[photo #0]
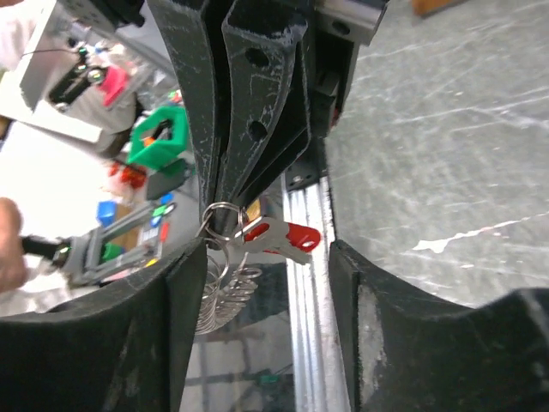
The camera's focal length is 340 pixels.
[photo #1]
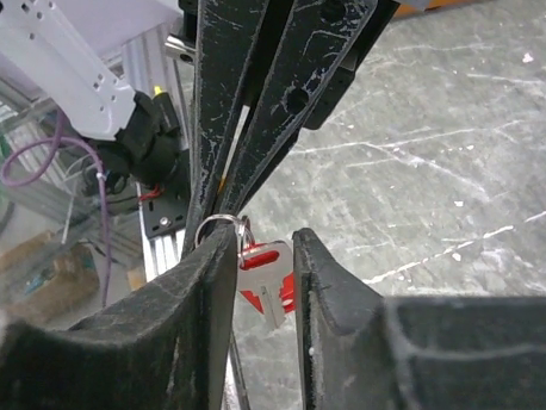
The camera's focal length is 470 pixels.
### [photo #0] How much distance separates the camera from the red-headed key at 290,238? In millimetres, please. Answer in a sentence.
I'd say 168 millimetres.

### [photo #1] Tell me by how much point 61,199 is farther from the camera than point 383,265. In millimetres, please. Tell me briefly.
About 212 millimetres further away.

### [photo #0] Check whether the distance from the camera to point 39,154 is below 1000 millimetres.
no

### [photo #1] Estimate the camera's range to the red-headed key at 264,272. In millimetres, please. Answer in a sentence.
Its depth is about 178 millimetres.

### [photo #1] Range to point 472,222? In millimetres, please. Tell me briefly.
Approximately 487 millimetres.

